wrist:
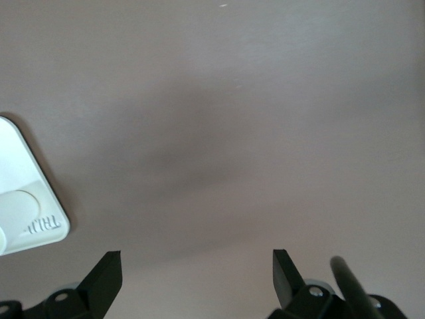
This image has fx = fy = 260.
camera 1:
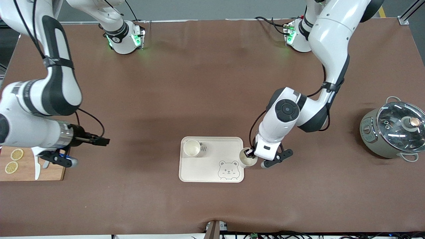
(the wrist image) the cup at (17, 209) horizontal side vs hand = left
